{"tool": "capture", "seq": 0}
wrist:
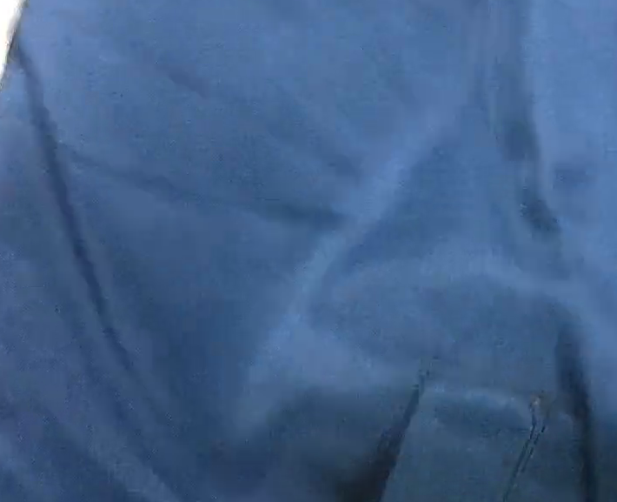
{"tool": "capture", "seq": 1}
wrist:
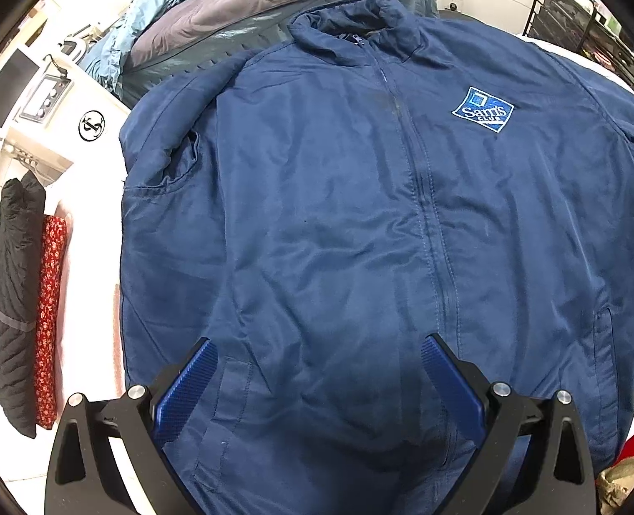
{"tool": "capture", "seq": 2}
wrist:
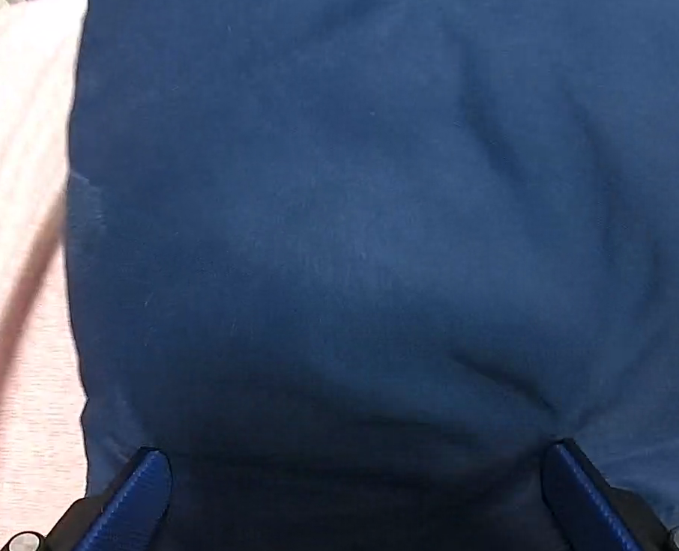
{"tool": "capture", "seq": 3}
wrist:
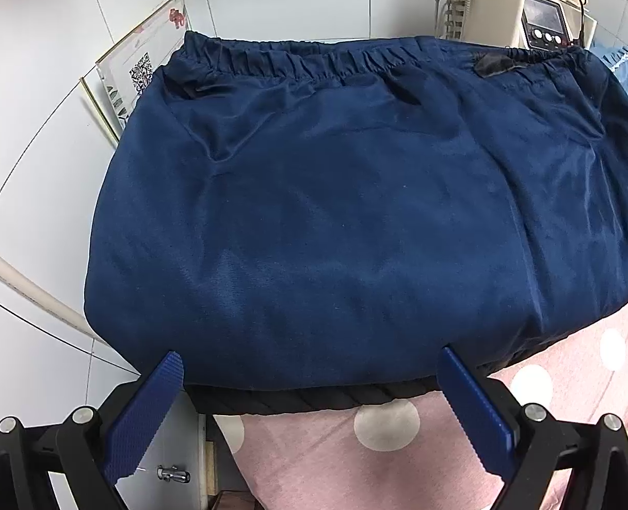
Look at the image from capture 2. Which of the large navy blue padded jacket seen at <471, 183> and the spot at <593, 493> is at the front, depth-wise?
The spot at <593, 493> is closest.
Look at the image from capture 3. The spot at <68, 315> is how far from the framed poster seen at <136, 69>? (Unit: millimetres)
575 millimeters or so.
